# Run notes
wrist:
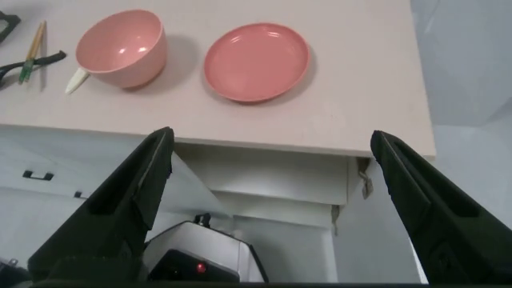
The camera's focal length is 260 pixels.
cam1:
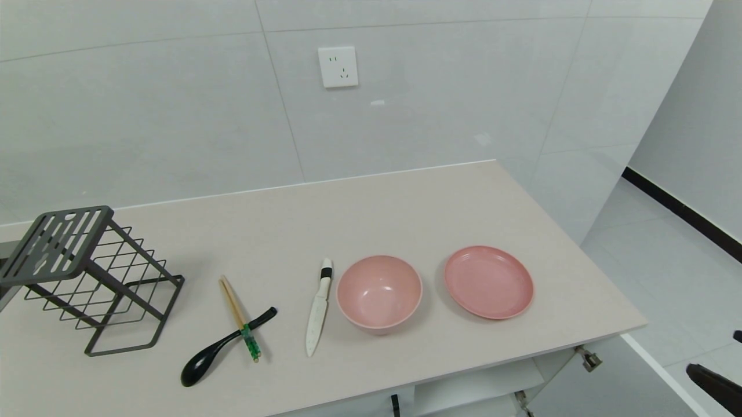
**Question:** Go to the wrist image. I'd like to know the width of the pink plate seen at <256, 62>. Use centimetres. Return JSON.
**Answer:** {"value_cm": 17.4}

